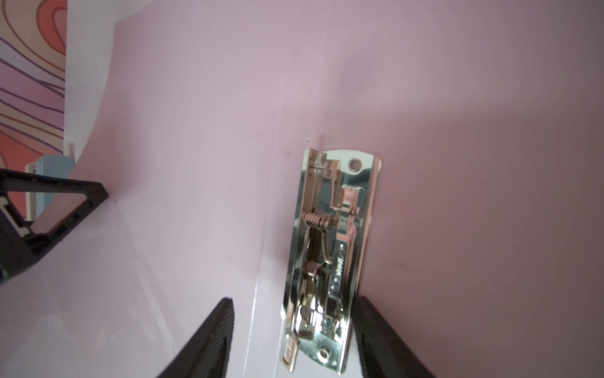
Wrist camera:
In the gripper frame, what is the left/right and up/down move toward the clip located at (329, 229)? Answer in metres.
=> Right: 0.018 metres, up: 0.031 metres
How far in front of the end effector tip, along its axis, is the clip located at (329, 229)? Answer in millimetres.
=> About 13 millimetres
